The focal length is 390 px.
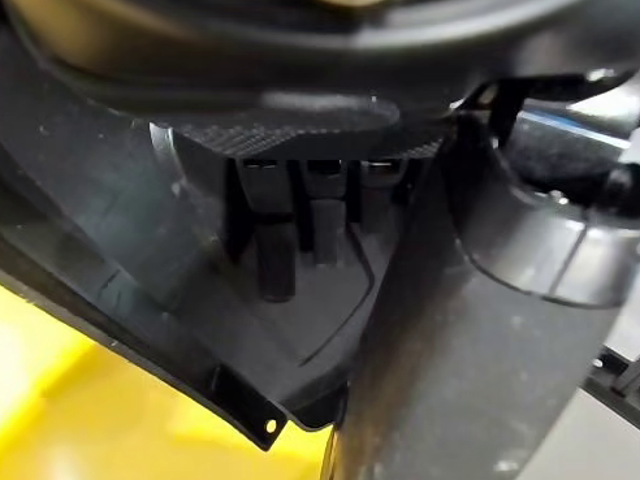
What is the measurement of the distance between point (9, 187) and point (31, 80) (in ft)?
0.086

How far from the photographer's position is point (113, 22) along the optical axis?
4.5cm

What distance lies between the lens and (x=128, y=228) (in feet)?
0.396

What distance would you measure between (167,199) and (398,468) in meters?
0.096

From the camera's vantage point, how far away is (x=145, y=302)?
130 millimetres

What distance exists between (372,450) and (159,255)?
0.288 feet

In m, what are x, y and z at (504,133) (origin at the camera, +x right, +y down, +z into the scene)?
(0.025, -0.014, 0.051)

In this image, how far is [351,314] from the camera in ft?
0.541

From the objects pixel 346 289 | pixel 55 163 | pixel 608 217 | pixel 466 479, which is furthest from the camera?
pixel 346 289

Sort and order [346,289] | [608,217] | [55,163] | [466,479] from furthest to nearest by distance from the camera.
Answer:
1. [346,289]
2. [55,163]
3. [466,479]
4. [608,217]

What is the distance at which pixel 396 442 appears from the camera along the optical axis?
0.070 m

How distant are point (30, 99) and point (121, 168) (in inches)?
0.97

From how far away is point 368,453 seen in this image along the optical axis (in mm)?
75

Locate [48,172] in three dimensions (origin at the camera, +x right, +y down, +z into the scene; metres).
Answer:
(-0.067, -0.017, 0.105)

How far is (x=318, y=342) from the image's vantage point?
0.174 metres

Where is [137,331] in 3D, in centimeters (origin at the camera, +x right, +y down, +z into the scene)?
(-5.6, 2.8, 13.0)

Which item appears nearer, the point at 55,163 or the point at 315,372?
the point at 55,163

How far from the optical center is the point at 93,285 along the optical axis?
0.385ft

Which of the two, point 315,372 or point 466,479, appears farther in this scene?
point 315,372

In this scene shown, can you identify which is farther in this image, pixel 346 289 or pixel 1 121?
pixel 346 289

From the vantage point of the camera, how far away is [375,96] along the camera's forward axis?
0.050 m

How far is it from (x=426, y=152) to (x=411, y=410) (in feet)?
0.159
